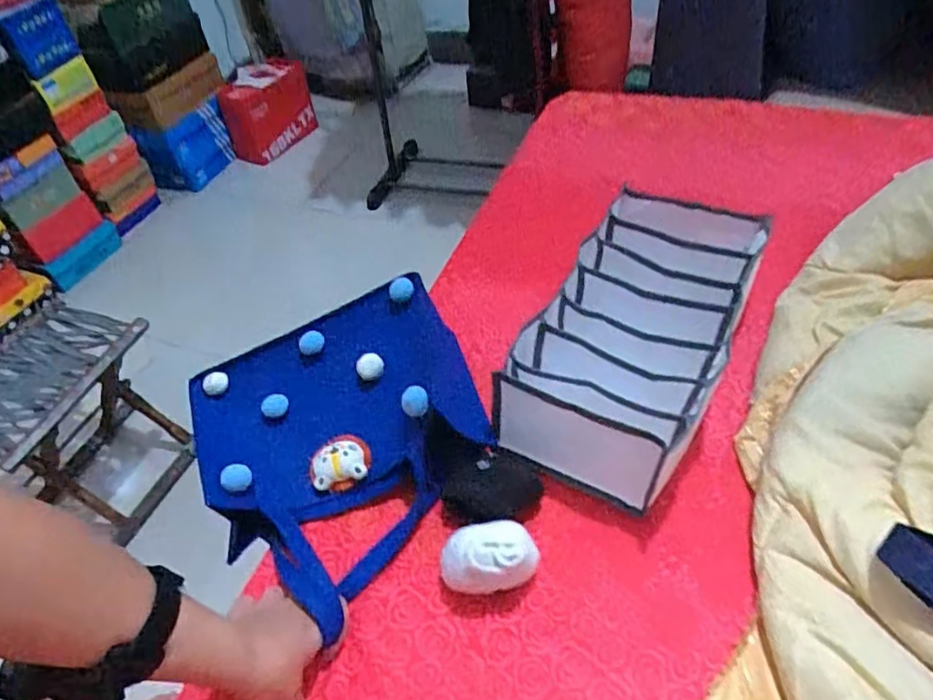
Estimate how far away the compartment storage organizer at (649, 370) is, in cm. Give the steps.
Opposite edges: (697, 203), (567, 481)
Actual span ≈ 33.0 cm
Span in the image = √((697 - 567)² + (481 - 203)²) = 307 px
Focal length ≈ 620 px
Depth = focal length · actual span / span in the image = 620 · 33.0 / 307 = 66.6 cm
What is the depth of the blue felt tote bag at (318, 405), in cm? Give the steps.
Opposite edges: (207, 507), (472, 379)
Actual span ≈ 29.9 cm
Span in the image = √((472 - 207)² + (507 - 379)²) = 294 px
Depth = focal length · actual span / span in the image = 620 · 29.9 / 294 = 63.1 cm
